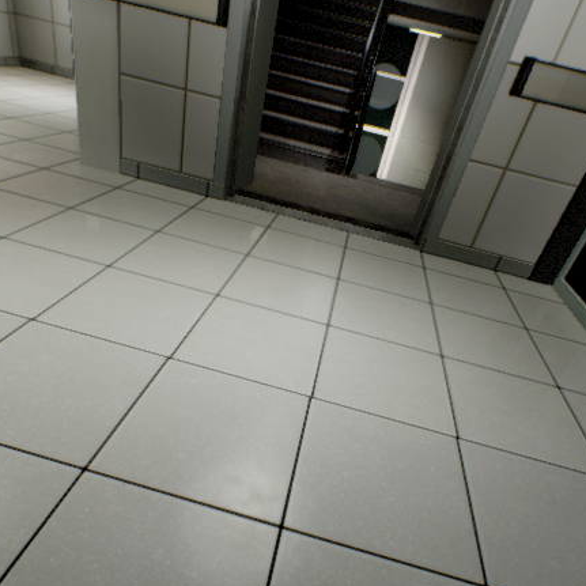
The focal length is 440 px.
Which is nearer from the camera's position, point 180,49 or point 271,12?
point 180,49

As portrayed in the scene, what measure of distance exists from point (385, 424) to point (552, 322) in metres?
1.53

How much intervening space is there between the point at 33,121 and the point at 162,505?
403cm

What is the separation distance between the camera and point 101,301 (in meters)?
1.69

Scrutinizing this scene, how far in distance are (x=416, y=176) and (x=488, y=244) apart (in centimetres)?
624

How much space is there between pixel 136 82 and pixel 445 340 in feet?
8.00

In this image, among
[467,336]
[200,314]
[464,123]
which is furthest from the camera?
[464,123]

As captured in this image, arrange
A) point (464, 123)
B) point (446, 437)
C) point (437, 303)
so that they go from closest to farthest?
point (446, 437) < point (437, 303) < point (464, 123)

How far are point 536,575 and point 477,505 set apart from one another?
21 centimetres

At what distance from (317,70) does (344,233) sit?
3.14m

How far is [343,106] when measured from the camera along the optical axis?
5147 millimetres

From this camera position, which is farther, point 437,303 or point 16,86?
point 16,86

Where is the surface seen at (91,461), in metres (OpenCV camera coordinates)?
(-0.50, 0.43, 1.04)

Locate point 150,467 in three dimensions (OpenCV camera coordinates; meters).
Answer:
(-0.36, 0.45, 1.06)

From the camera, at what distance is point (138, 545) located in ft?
2.89

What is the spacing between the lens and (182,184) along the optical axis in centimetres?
308

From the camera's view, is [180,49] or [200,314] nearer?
[200,314]

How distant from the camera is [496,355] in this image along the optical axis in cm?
194

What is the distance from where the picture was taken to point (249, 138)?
3.32 m

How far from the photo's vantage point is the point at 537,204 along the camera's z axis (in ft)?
9.05

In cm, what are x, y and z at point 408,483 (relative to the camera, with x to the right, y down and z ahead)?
(33, 54, 118)

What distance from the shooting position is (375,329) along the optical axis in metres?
1.93

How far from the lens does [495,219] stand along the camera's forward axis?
2.84m
